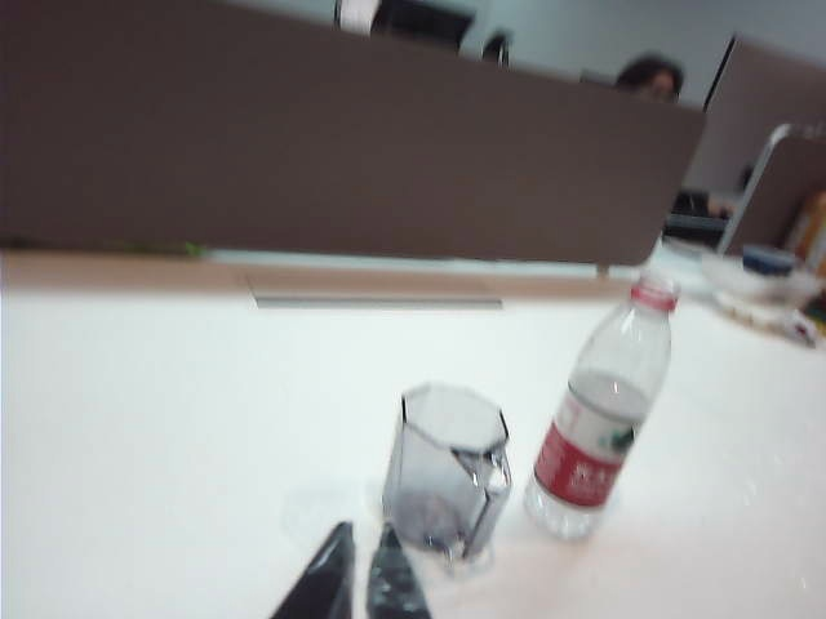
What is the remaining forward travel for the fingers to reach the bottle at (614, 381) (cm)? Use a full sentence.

The along-axis distance from the fingertips to the bottle at (614, 381) works out to 27.9 cm.

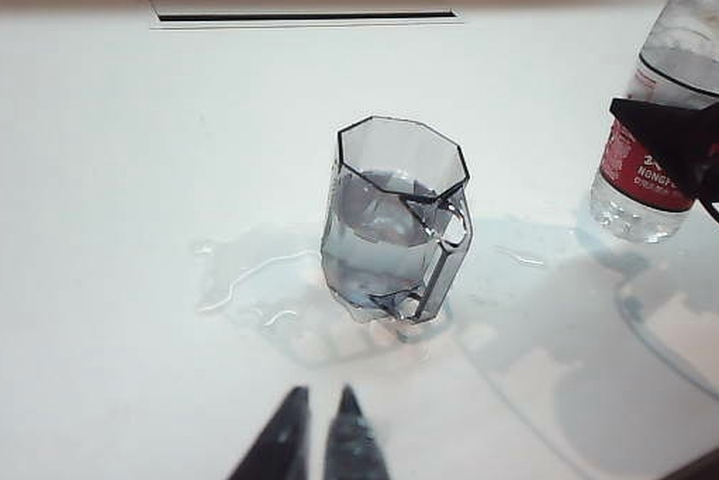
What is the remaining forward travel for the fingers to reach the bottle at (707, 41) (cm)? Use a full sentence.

The along-axis distance from the fingertips to the bottle at (707, 41) works out to 30.2 cm.

